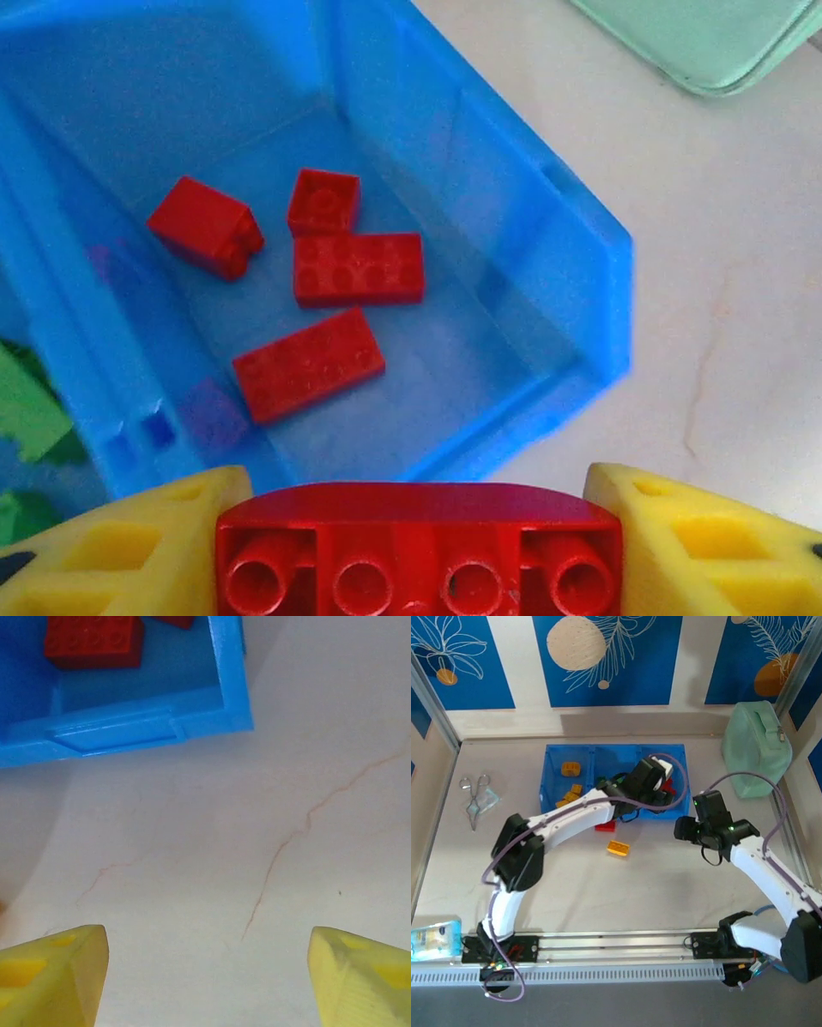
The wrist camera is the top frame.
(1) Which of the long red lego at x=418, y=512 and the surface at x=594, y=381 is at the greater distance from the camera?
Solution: The surface at x=594, y=381
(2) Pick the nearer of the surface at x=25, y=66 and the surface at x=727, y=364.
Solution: The surface at x=25, y=66
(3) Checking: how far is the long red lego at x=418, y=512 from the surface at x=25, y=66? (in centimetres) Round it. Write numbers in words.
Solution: Twenty-two centimetres
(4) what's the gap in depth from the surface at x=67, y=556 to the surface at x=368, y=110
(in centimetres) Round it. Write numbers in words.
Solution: Nineteen centimetres
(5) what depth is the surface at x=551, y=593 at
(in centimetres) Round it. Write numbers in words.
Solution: Seven centimetres
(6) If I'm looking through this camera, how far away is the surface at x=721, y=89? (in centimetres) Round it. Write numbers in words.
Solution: Thirty centimetres
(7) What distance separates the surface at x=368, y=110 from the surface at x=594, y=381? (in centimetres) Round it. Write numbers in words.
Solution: Seventeen centimetres
